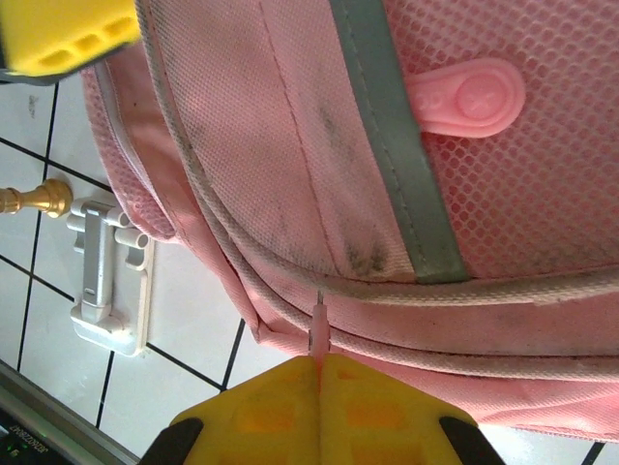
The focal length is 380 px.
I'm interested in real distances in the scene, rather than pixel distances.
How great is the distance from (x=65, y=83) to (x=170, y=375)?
22.8 cm

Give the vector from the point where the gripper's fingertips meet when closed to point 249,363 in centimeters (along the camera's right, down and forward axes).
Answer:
(-4.2, 5.0, 16.0)

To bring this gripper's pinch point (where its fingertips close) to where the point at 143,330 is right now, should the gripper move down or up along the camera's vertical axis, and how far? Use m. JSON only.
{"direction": "down", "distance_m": 0.034}

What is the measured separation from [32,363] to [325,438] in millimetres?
386

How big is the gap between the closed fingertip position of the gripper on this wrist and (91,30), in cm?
12.4

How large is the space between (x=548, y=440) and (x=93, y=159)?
0.334 m

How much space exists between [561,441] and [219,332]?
0.203 meters

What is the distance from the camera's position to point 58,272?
30.9 centimetres

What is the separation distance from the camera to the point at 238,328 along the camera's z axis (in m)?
0.252

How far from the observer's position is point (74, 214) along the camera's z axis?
266 millimetres

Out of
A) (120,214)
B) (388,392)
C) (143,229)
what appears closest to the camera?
(388,392)

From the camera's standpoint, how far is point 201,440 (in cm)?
5.8

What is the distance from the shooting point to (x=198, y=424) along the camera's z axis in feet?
0.203

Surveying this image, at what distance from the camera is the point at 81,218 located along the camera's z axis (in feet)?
0.862

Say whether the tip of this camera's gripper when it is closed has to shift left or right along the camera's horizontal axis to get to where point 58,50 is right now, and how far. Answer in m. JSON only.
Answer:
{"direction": "left", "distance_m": 0.082}

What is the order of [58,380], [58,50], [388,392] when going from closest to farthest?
[388,392], [58,50], [58,380]

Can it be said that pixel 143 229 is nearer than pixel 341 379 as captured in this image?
No

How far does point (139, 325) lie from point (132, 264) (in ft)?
0.146

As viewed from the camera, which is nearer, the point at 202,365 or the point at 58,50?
the point at 58,50

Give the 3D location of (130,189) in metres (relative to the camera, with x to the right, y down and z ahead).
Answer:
(-0.087, -0.023, 0.184)

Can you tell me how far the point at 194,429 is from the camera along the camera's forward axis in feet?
0.199

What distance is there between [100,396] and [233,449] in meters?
0.317

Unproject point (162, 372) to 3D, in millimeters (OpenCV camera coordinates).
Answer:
(-109, 101, 283)

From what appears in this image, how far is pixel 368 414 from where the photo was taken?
6.9 centimetres

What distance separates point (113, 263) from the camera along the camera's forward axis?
0.862 ft

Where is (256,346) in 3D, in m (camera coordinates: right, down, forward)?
(-0.034, 0.071, 0.249)
